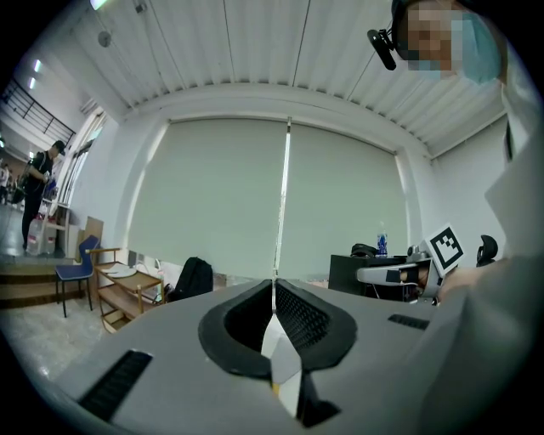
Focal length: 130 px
I'd like the distance from the camera to point x=174, y=172. Use cm.
=> 116.0
Could you figure out which of point x=197, y=243 and point x=348, y=203 is farther away?
=> point x=348, y=203
Given 200 centimeters, is point x=255, y=214 nearer the camera than that? Write 1 for yes and 0 for no.
=> 1
Let me know the depth of point x=286, y=167. Use cm.
=> 126.2
How far do you reckon point x=255, y=214 is from point x=197, y=243 (cm)?
=> 60.3
Give the depth of point x=247, y=203 relative to the camera. Use cm.
=> 116.7
Point x=224, y=217 is how far from the camera (cm)?
=> 112.7
